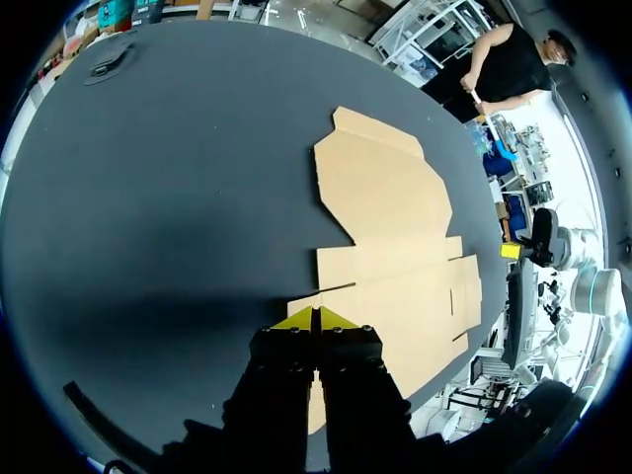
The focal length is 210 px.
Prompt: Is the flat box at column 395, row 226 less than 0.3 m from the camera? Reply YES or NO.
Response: YES

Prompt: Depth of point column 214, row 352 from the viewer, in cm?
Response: about 12.7 cm

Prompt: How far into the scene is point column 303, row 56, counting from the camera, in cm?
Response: about 24.7 cm

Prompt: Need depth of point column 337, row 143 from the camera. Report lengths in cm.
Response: about 22.3 cm

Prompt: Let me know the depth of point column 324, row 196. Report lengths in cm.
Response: about 19.8 cm

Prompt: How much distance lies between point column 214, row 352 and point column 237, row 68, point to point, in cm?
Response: about 30.5 cm

